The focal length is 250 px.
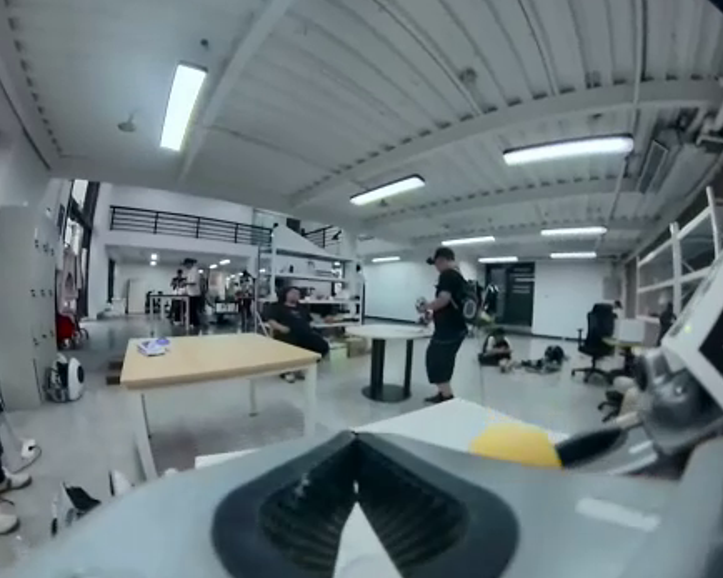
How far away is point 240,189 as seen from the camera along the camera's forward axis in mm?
3457

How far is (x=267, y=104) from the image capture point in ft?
6.02

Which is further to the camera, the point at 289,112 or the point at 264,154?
the point at 264,154

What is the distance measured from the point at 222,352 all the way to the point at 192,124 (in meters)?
2.21

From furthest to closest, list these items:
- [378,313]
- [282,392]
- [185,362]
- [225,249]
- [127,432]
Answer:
[378,313] > [225,249] > [282,392] > [127,432] > [185,362]

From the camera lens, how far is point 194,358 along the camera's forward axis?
3.409 feet

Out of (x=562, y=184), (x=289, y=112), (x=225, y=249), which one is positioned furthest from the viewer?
(x=225, y=249)

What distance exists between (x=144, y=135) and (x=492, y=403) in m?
4.58

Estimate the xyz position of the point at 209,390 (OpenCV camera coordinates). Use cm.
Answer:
(-154.5, 102.0, 215.8)

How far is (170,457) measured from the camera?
43.32 inches

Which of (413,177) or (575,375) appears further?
(575,375)

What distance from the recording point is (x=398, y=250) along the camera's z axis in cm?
502.3

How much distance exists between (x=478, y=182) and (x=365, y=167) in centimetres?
160.5

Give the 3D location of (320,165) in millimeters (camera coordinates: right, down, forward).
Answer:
(-496, -1565, 3001)

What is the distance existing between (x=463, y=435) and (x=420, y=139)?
102.82 inches

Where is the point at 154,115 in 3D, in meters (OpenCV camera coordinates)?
(-1.862, -1.658, 1.653)

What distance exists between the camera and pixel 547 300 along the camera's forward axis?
16.598 ft

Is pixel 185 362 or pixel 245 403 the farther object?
pixel 245 403

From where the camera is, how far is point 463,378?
304.5 centimetres

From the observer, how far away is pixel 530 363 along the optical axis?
3.48 m

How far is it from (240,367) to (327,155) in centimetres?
261.5

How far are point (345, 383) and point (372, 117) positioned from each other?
8.990 ft

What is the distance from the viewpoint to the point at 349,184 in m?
3.23
